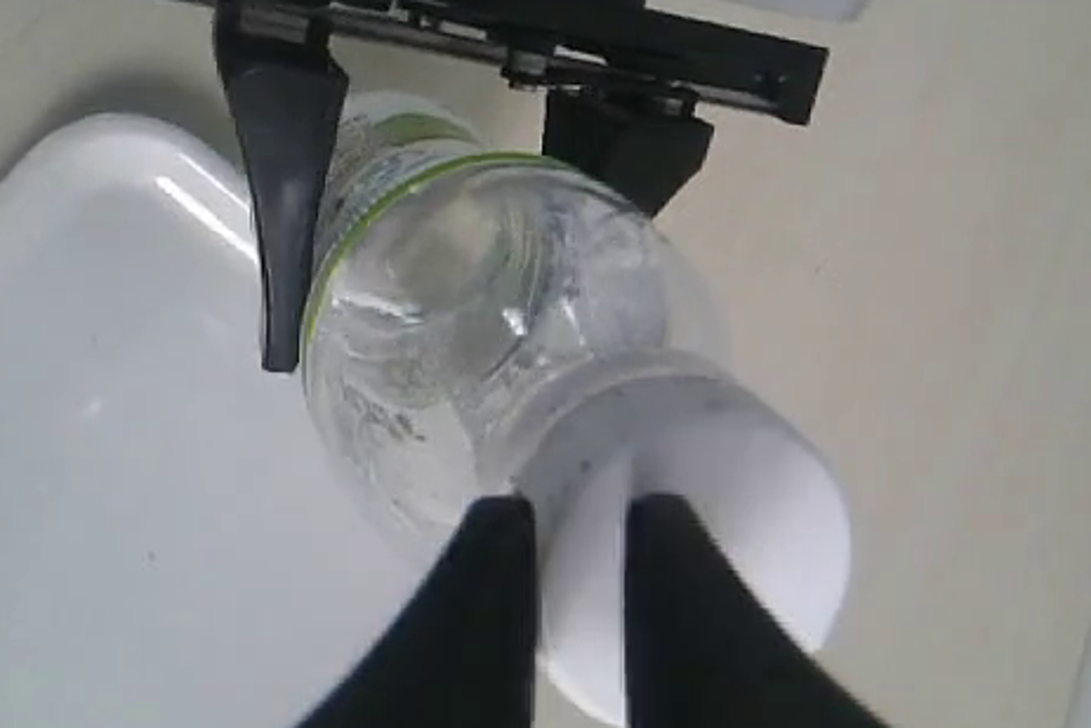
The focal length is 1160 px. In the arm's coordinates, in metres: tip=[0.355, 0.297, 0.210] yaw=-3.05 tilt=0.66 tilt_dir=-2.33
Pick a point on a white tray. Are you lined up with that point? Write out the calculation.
White tray: pixel (107, 566)
Spot straight below the gripper: (587, 589)
Offset right in the image ≈ -0.004 m
Offset up in the image ≈ -0.038 m
Image right, in the arm's axes = (cos(yaw), sin(yaw)) = (cos(-3.05), sin(-3.05)) = (-0.996, -0.091)
Image up, in the arm's axes = (-sin(yaw), cos(yaw)) = (0.091, -0.996)
Move = offset right × image right + offset up × image up = -0.004 × (-0.996, -0.091) + (-0.038) × (0.091, -0.996) = (0.001, 0.038) m
Goal = tip + move = (0.355, 0.297) + (0.001, 0.038) = (0.356, 0.335) m
Length of the move = √(0.001² + 0.038²) = 0.038 m
Lined up (within 0.02 m)? 0.038 ≥ 0.02, so no
